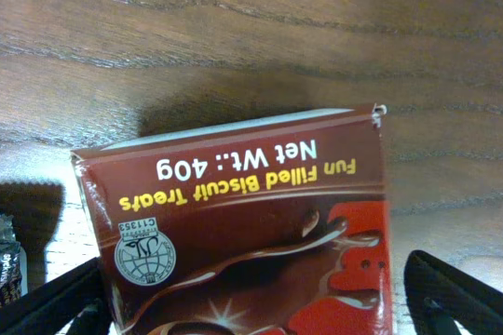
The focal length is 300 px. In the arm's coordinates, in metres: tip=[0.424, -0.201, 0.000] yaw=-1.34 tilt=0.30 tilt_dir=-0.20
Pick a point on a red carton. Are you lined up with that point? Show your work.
Red carton: pixel (236, 212)
Spot straight below the gripper: (252, 258)
Error right in the image ≈ -0.008 m
Error up in the image ≈ 0.031 m
Image right, in the arm's axes = (cos(yaw), sin(yaw)) = (cos(-1.34), sin(-1.34)) = (0.229, -0.973)
Image up, in the arm's axes = (-sin(yaw), cos(yaw)) = (0.973, 0.229)
Move = error right × image right + error up × image up = -0.008 × (0.229, -0.973) + 0.031 × (0.973, 0.229) = (0.028, 0.015) m
Target = tip + move = (0.424, -0.201) + (0.028, 0.015) = (0.452, -0.186) m
Length of the move = √(0.028² + 0.015²) = 0.032 m
Lined up (within 0.02 m)? 0.032 ≥ 0.02, so no
